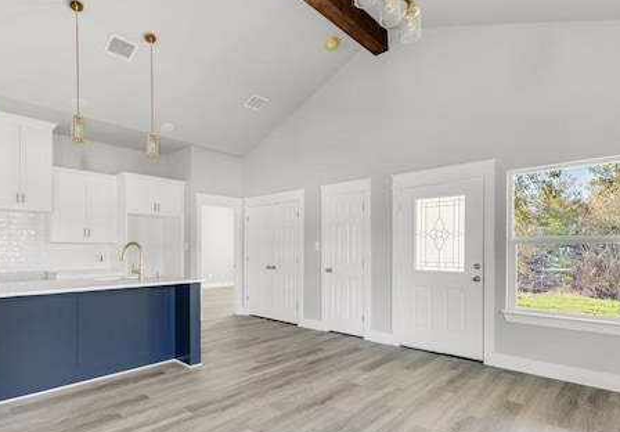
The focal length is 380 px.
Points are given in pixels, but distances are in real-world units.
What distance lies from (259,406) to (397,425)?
103 centimetres

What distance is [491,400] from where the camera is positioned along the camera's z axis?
300cm

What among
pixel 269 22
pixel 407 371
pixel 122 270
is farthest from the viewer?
pixel 122 270

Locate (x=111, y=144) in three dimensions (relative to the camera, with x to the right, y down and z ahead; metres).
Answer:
(-3.17, -1.11, 5.99)

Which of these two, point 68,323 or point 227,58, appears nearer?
point 68,323

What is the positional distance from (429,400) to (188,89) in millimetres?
4431

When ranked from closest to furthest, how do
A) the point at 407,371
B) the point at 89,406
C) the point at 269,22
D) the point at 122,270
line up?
the point at 89,406 < the point at 407,371 < the point at 269,22 < the point at 122,270

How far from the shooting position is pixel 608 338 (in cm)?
333

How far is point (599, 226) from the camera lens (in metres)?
3.50

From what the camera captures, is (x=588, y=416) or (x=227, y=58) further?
(x=227, y=58)

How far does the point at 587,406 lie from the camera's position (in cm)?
292

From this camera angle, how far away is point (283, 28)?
14.8ft

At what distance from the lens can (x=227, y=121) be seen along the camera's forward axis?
5753 millimetres

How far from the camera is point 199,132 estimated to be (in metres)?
5.78

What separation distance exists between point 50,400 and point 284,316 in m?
3.57

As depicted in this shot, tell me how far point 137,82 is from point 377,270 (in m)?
3.72

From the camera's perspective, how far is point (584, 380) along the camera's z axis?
11.1 feet

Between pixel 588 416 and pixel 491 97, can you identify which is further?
pixel 491 97

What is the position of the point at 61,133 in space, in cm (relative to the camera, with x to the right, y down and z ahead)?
(-359, -116, 541)

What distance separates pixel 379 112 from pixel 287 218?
2105 mm

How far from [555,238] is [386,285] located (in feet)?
6.11

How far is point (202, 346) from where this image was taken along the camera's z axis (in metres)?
4.43

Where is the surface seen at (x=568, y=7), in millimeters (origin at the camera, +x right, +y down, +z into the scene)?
(2151, -1720, 3448)
